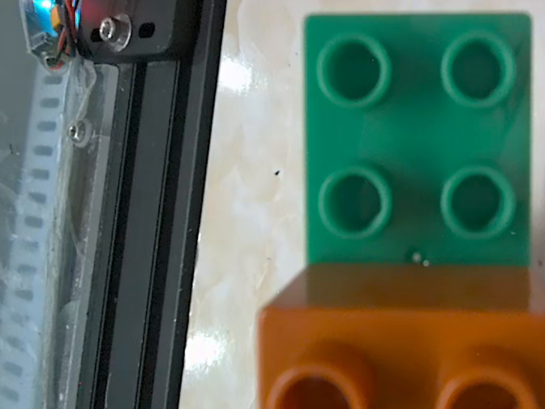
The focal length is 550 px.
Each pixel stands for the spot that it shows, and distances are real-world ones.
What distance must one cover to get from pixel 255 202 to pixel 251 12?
0.069m

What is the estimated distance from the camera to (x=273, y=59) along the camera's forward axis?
20.7 cm

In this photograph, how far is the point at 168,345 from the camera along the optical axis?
236 millimetres

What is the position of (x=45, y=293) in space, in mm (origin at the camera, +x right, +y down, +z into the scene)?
(-98, 37, 293)

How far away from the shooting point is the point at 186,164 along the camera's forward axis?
0.236m

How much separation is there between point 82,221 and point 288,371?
236 millimetres

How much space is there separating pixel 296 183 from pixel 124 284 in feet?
0.327

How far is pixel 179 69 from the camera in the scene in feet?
0.801

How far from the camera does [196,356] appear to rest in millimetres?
226

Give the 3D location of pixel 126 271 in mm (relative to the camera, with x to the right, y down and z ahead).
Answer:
(-57, 25, 258)

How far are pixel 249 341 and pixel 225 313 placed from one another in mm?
15

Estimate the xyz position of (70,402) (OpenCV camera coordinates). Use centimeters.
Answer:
(-8.2, 7.9, 27.7)

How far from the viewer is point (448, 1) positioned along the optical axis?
0.516 feet

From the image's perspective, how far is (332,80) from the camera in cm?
7.1

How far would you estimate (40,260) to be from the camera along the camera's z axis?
0.302 meters

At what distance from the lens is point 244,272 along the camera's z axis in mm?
211
